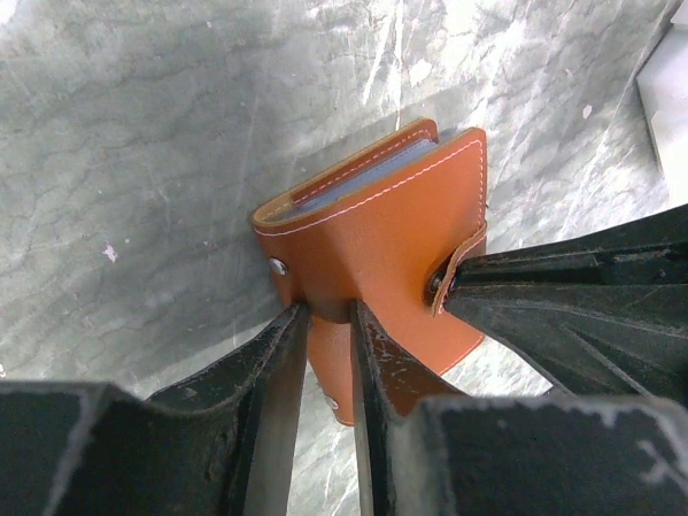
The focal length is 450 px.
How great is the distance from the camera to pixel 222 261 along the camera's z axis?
13.2cm

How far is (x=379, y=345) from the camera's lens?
0.337 feet

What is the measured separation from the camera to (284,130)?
0.408ft

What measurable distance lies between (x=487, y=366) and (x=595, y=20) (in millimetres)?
184

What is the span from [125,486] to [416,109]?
13.7 centimetres

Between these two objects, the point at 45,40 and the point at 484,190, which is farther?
the point at 484,190

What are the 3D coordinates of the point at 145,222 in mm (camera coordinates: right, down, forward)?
(-50, -9, 114)

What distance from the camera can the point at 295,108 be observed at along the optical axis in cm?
12.4

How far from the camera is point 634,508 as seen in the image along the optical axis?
0.100 feet

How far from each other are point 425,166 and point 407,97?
0.026 meters

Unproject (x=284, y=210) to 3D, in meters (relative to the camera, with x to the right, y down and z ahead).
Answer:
(-0.018, -0.014, 0.132)

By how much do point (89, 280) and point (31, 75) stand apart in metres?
0.048

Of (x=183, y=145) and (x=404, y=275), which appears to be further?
(x=404, y=275)

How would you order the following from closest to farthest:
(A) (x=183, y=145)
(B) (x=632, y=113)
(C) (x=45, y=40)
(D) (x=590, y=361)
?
(C) (x=45, y=40), (A) (x=183, y=145), (D) (x=590, y=361), (B) (x=632, y=113)

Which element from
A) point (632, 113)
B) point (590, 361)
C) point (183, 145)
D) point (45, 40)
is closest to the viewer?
point (45, 40)

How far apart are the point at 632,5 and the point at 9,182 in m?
0.238

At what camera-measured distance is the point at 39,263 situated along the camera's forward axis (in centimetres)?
10.4

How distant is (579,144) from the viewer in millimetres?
217

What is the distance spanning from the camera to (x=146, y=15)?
0.094 m

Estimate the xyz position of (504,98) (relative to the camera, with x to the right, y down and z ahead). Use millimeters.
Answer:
(62, -61, 171)

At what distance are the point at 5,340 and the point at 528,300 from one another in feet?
0.459

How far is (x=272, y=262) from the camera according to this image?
0.433ft
